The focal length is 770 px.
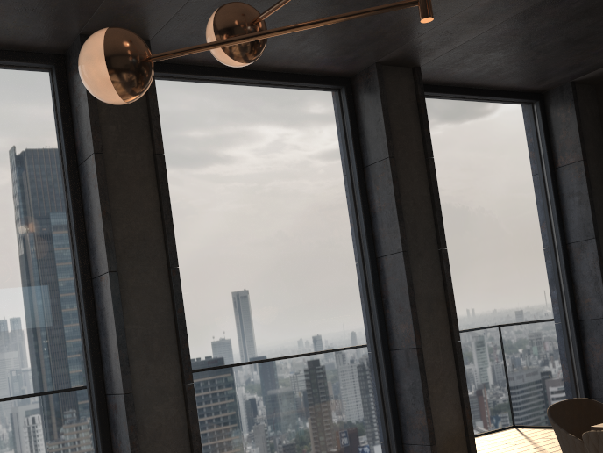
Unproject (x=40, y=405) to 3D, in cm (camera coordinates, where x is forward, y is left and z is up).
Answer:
(373, 130, -88)

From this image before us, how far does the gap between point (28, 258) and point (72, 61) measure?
3.42ft

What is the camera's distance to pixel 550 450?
5679 mm

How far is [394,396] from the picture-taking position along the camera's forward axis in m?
4.92

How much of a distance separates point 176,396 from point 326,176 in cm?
182

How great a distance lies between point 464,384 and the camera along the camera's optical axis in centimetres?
492

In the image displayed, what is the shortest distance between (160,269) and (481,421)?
2.68 meters

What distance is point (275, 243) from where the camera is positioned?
4687 millimetres

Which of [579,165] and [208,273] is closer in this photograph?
[208,273]

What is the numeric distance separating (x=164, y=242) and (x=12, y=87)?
110 centimetres

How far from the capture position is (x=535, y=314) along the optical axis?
19.2ft

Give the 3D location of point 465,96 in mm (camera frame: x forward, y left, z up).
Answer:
(5825, -1193, 938)

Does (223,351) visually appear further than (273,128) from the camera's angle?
No

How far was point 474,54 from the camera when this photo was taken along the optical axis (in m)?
5.16

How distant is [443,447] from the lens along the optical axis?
4766 millimetres

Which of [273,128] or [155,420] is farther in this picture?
[273,128]

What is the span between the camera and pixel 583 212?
19.7 feet

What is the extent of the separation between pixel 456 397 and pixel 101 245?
2467 mm

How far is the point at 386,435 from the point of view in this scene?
16.0 feet

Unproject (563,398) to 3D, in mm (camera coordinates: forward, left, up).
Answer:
(5862, -1985, -1299)

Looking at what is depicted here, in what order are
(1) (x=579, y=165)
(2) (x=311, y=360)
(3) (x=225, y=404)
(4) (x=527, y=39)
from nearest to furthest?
(3) (x=225, y=404) → (2) (x=311, y=360) → (4) (x=527, y=39) → (1) (x=579, y=165)

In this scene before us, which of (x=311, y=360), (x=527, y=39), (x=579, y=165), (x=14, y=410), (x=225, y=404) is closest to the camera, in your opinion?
(x=14, y=410)

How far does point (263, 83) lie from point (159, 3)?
121cm
